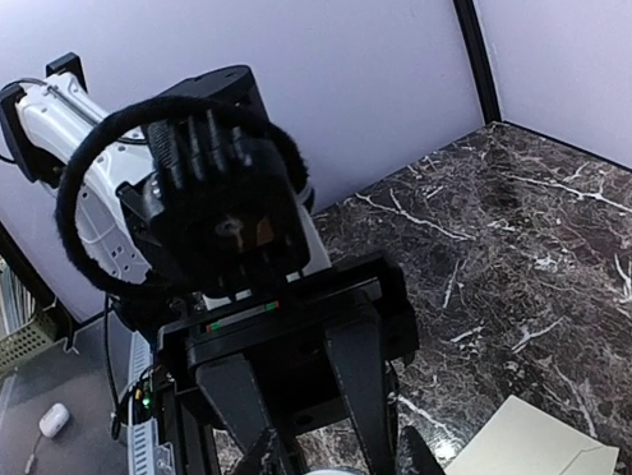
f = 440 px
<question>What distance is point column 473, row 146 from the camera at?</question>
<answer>80.6cm.</answer>
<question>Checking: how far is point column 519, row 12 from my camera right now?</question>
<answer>65.2cm.</answer>
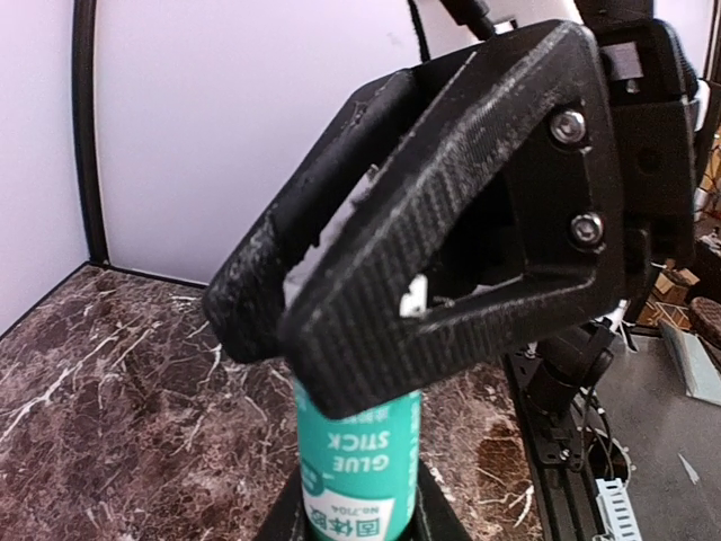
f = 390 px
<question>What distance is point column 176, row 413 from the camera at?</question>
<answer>37.0cm.</answer>
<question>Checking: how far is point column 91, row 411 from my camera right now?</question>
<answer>34.0cm.</answer>
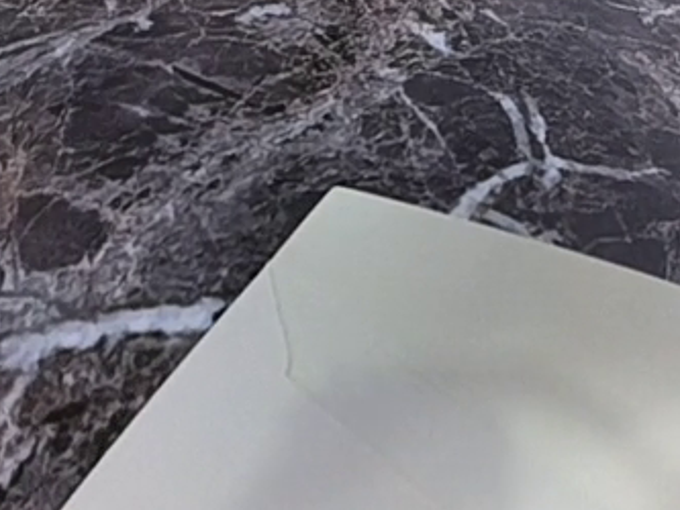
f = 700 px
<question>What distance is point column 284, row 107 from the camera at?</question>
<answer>15.1cm.</answer>
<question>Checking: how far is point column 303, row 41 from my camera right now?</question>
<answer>16.5cm.</answer>
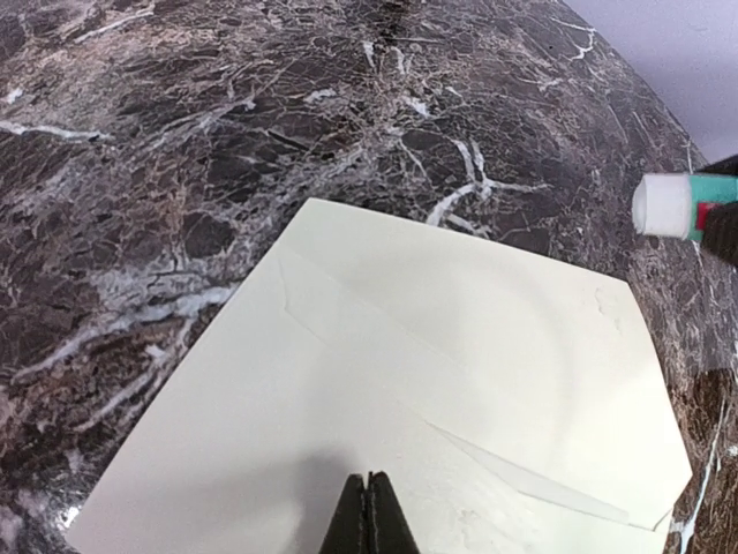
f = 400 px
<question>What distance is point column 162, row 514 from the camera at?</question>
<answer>8.1cm.</answer>
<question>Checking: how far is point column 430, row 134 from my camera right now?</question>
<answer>16.5cm.</answer>
